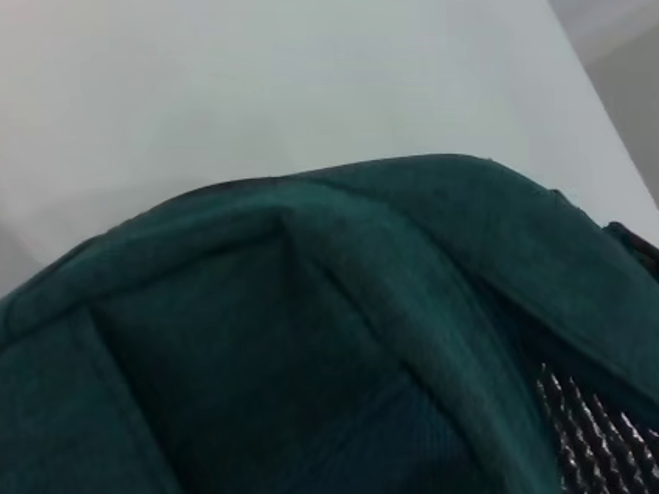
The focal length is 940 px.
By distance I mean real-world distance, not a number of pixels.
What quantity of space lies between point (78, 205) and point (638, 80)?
4.444ft

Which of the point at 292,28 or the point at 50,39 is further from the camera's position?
the point at 292,28

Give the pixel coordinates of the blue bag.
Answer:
[322, 379]

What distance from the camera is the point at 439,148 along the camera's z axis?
589 millimetres

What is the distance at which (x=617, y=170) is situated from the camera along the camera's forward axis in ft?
2.610

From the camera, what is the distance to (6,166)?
13.33 inches

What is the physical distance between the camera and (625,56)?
1.547 meters

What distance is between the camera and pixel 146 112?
40.5 centimetres

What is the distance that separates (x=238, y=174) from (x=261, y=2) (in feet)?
0.397

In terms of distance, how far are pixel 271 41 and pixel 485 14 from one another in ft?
0.930

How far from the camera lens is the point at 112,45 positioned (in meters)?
0.405

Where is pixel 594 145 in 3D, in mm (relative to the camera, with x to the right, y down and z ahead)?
(216, -84, 781)

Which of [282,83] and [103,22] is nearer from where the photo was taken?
[103,22]

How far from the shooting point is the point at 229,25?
476 mm

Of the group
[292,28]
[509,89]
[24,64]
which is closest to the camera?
[24,64]

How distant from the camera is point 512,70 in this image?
0.723 m

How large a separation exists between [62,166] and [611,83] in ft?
4.471

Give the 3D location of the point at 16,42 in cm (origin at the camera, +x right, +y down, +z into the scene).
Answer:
(-12.2, -8.0, 36.5)
